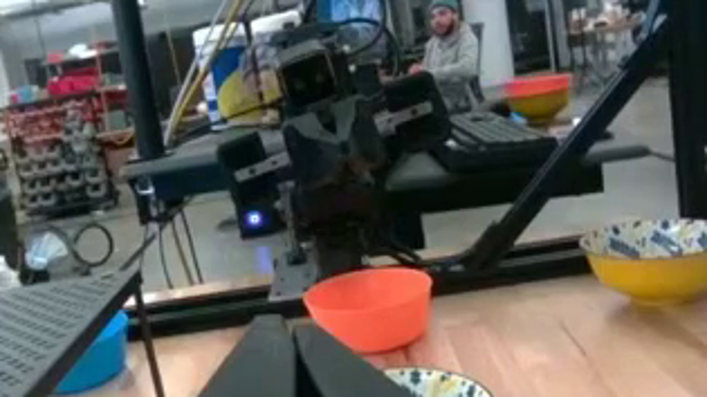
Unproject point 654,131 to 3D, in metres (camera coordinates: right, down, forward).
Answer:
(0.299, -0.067, 0.799)

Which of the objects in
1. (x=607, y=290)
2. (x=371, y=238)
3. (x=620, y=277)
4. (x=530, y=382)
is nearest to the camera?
(x=530, y=382)

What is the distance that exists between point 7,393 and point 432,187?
589mm

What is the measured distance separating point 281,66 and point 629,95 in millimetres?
295

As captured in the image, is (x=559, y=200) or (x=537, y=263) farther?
(x=559, y=200)

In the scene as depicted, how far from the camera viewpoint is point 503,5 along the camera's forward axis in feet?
13.898

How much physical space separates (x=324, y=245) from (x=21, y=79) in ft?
12.921

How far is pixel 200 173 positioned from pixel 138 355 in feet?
1.321

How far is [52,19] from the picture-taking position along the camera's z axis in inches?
158.85

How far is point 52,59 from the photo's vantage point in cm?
381.9

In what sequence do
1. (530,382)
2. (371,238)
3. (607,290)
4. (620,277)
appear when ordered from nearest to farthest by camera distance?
(530,382) → (620,277) → (607,290) → (371,238)

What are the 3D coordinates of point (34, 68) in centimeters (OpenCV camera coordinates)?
(-186.7, -76.9, 404.3)

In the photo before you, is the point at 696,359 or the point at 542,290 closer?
the point at 696,359

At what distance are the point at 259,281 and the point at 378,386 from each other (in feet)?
2.256

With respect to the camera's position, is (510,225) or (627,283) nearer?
(627,283)

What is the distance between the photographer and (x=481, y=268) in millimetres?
687

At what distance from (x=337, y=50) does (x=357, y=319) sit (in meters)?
0.211

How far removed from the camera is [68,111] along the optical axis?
3584 millimetres

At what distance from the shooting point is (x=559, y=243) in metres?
0.710

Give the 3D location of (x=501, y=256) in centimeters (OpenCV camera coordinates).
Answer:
(13.0, 5.4, 69.0)

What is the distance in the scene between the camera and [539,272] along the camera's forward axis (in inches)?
26.90

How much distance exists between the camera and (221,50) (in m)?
1.139

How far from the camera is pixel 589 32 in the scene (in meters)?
4.106
